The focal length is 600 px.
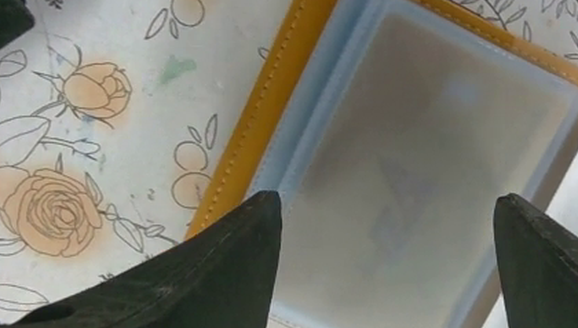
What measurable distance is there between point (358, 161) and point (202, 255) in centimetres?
7.0

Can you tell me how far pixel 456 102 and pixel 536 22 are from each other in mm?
33

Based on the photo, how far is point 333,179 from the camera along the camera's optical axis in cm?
16.7

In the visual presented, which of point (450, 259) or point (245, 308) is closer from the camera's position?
point (245, 308)

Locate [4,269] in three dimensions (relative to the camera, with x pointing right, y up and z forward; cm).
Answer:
(-8.4, -3.1, 19.6)

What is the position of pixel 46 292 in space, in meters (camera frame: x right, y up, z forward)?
(-0.072, -0.038, 0.195)

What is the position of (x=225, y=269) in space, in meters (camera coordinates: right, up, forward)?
(-0.010, -0.018, 0.105)

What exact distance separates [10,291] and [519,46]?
0.550ft

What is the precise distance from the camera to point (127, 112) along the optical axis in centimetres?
17.9

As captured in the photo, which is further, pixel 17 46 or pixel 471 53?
pixel 17 46

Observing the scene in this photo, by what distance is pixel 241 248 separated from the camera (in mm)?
115

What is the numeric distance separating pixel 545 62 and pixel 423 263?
6.6 centimetres

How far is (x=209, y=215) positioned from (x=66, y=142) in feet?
0.151

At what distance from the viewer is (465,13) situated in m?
0.155

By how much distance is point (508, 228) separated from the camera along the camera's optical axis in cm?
12.7

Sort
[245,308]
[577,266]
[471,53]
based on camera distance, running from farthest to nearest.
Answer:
[471,53] → [245,308] → [577,266]

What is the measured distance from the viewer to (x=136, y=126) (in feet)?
0.587

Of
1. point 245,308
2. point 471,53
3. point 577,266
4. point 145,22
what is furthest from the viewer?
point 145,22

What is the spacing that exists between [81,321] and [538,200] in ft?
0.399

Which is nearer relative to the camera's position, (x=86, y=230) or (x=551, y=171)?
(x=551, y=171)

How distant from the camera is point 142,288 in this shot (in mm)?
91

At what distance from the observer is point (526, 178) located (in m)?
0.153

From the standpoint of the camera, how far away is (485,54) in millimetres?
148
